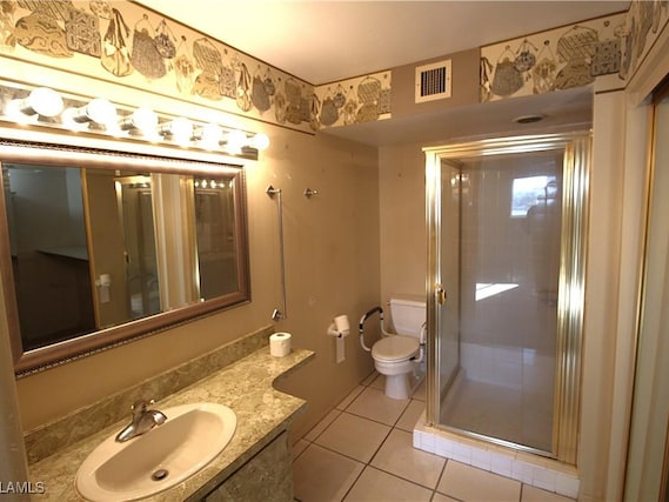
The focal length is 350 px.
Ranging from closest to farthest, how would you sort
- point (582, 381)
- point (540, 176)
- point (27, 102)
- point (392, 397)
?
point (27, 102) < point (582, 381) < point (540, 176) < point (392, 397)

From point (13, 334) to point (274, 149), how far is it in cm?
151

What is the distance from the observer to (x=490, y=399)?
2722 mm

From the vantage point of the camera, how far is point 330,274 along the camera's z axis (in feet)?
8.92

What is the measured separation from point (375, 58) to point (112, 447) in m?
2.23

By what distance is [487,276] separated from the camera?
2.86 m

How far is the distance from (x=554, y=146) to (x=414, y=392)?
222 cm

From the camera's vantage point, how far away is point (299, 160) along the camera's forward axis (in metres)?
2.36

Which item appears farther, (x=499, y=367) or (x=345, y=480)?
(x=499, y=367)

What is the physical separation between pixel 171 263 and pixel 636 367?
2176 mm

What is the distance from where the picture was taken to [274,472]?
1.39 metres

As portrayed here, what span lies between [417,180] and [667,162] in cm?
195

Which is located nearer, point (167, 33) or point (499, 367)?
point (167, 33)

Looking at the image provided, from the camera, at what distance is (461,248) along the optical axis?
2764 mm

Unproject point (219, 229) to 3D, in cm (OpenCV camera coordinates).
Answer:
(-60, -11, 184)

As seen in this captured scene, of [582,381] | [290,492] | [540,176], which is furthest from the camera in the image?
[540,176]

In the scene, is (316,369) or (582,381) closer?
(582,381)

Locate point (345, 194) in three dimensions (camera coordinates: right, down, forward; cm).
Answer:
(9, -46, 285)

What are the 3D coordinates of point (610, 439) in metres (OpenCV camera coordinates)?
(1.38, 0.94, 1.72)

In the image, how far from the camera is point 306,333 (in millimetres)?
2482

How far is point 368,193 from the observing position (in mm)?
3198

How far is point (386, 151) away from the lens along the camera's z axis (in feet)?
10.9

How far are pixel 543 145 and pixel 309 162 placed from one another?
144 cm
